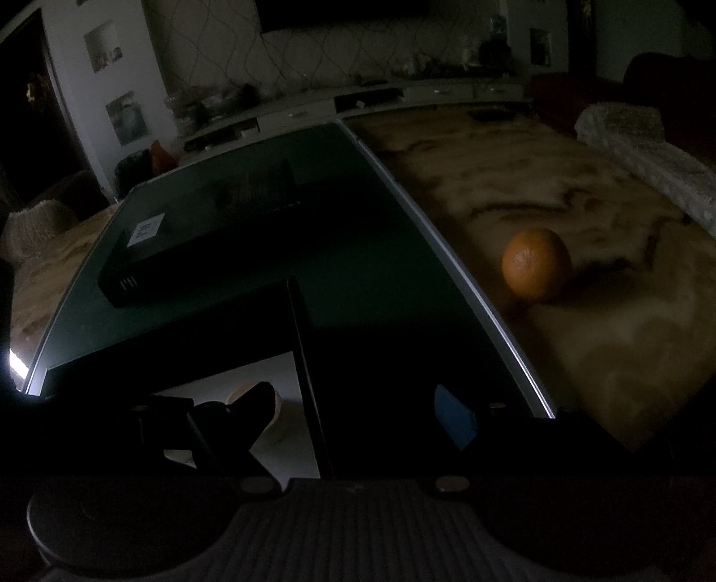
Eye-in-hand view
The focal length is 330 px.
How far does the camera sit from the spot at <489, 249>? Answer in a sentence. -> It's 33.0 centimetres away.
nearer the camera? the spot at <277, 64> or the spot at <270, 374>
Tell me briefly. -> the spot at <270, 374>
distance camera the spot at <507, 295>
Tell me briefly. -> Around 28.1 centimetres.
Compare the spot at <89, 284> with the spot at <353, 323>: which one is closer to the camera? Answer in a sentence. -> The spot at <353, 323> is in front.
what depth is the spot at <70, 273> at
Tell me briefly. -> 48.0 centimetres, roughly.
